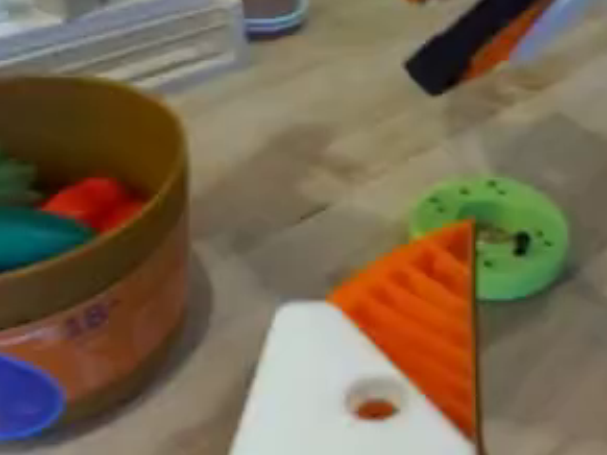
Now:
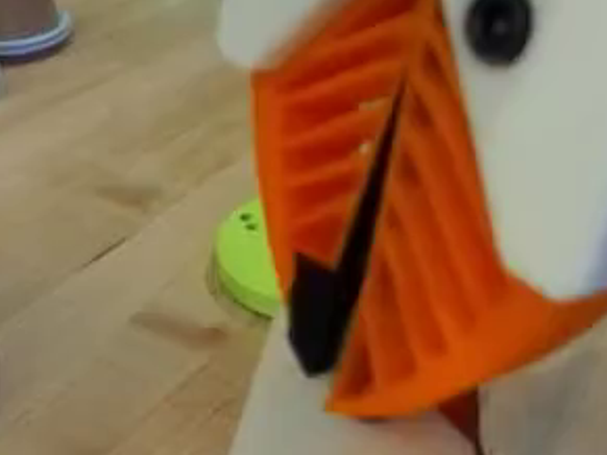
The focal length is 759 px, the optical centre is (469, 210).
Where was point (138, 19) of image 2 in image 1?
[364, 11]
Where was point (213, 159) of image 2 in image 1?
[414, 145]
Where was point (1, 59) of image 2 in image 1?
[249, 34]
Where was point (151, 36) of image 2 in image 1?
[373, 27]
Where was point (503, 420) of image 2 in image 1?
out of view
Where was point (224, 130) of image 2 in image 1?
[426, 119]
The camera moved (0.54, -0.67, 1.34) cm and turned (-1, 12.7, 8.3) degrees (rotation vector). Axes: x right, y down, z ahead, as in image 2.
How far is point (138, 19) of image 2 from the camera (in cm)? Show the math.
In image 1: (364, 11)
Lens distortion: small
Corrected for the turn = (364, 11) rotated by (1, -12.7, -8.3) degrees = (152, 15)
Shift in x = 152 - 138 = 14 px
Pixels from centre = 152 - 469 = -317 px
Depth = (focal length · move right - pixels from centre · move ahead) / shift = (759 · 0.54 - (-317) · 1.34) / 14 = (409.86 - (-424.78)) / 14 = 834.64 / 14 = 59.6 cm
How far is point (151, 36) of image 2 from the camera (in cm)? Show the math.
In image 1: (373, 27)
Lens distortion: small
Corrected for the turn = (373, 27) rotated by (1, -12.7, -8.3) degrees = (165, 31)
Shift in x = 165 - 151 = 14 px
Pixels from centre = 165 - 469 = -304 px
Depth = (focal length · move right - pixels from centre · move ahead) / shift = (759 · 0.54 - (-304) · 1.34) / 14 = (409.86 - (-407.36)) / 14 = 817.22 / 14 = 58.4 cm
